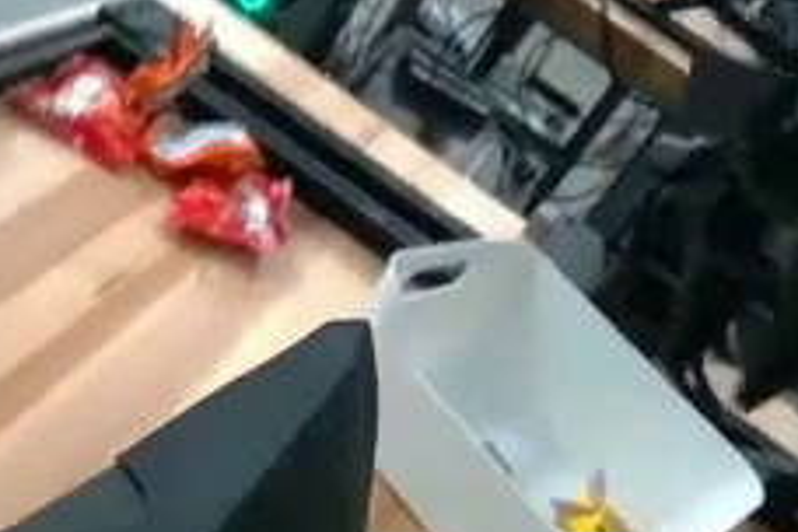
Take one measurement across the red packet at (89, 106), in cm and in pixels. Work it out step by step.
True size ≈ 6.6 cm
Opposite edges: (46, 77), (142, 141)
Apparent size = sqrt((142 - 46)^2 + (141 - 77)^2) = 115 px
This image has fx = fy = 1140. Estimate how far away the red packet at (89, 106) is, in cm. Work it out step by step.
Distance = focal length * true size / apparent size = 1140 * 6.6 / 115 = 65.4 cm
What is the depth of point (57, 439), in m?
0.446
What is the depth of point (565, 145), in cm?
296.5
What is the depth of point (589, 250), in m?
0.789
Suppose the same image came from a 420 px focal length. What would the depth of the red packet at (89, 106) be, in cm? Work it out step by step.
Distance = focal length * true size / apparent size = 420 * 6.6 / 115 = 24.1 cm
